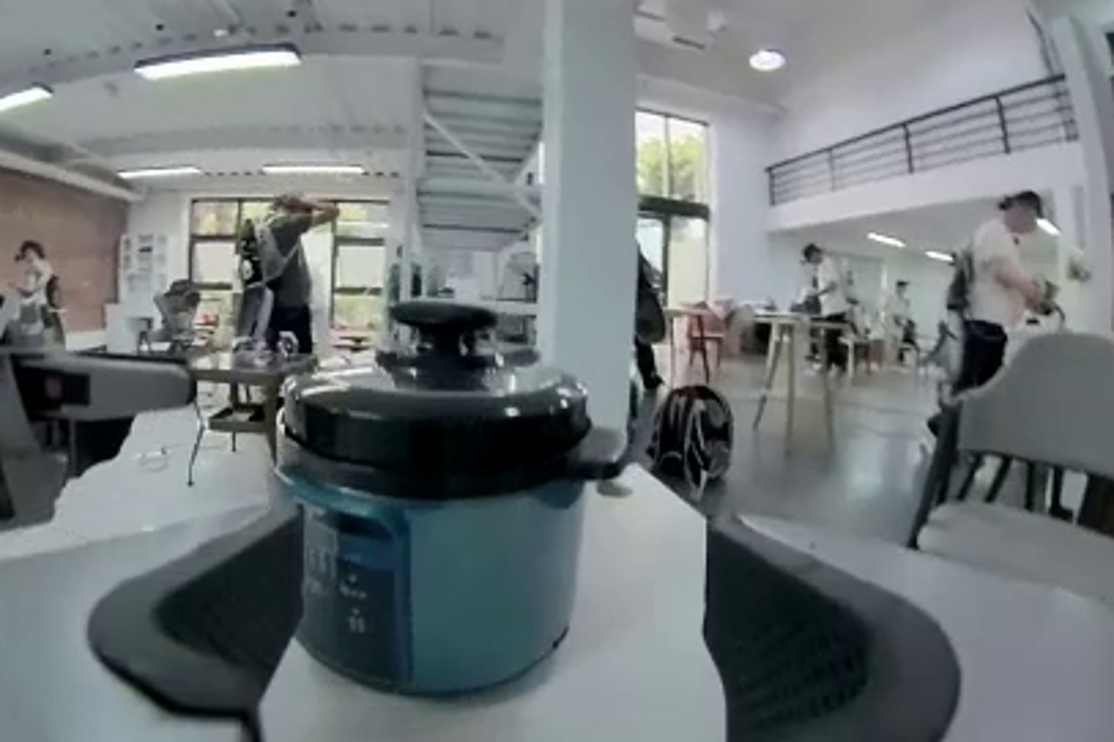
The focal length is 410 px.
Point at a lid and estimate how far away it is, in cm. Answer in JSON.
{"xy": [444, 420], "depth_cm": 22.3}
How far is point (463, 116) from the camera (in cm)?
174.7
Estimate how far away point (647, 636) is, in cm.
30.8
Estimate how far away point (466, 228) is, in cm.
228.8
